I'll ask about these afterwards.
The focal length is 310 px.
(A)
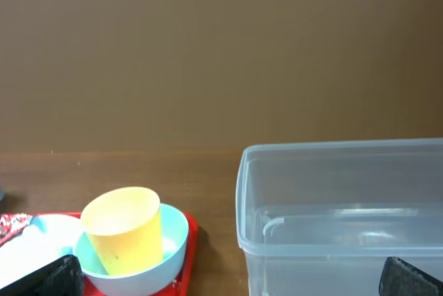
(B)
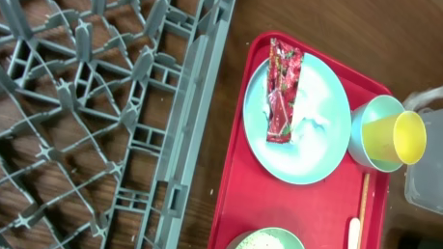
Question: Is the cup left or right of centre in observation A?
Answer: left

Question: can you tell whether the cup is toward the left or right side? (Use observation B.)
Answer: right

